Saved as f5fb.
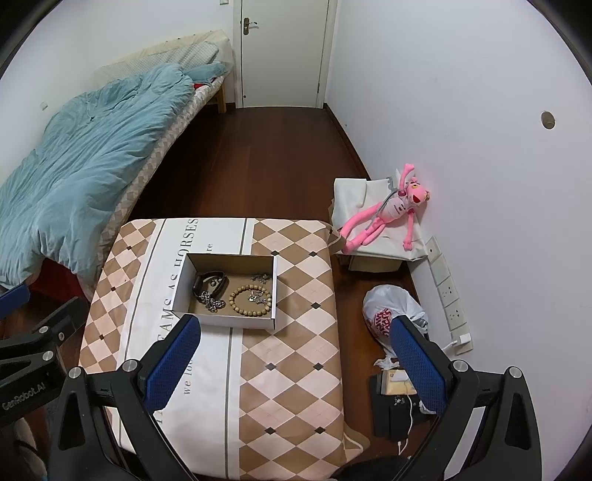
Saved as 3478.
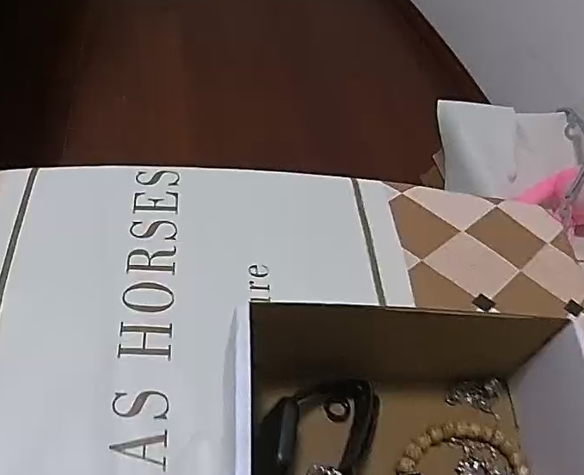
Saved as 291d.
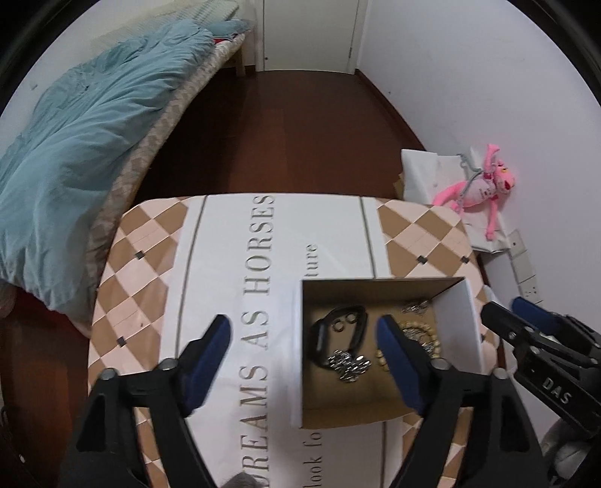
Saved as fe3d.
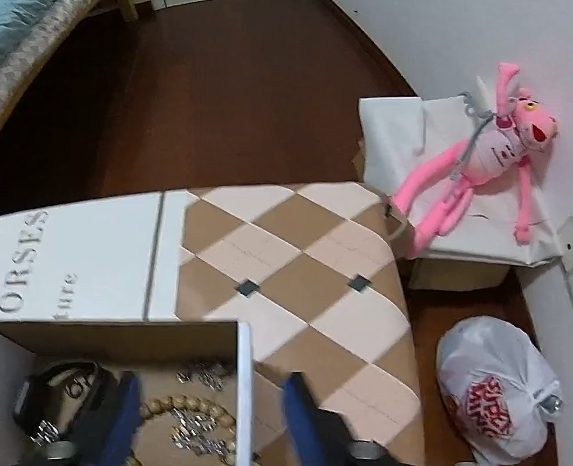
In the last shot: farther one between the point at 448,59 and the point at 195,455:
point at 448,59
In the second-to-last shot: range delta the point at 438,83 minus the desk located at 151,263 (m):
0.49
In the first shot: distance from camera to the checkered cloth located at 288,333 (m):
0.41
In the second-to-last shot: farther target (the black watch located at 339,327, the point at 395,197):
point at 395,197
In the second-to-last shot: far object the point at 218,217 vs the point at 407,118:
point at 407,118
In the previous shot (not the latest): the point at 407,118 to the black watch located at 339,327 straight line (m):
1.43
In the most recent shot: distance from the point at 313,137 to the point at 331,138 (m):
0.05
